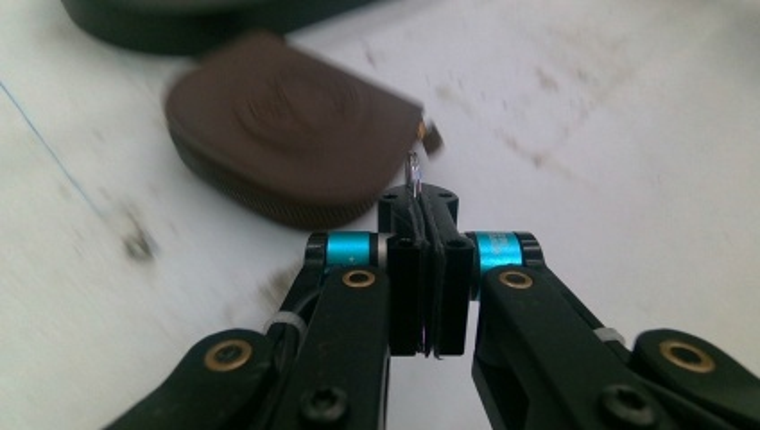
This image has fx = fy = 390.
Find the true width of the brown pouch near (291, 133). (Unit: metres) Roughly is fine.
0.10 m.
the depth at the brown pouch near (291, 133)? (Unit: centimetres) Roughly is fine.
16 cm.
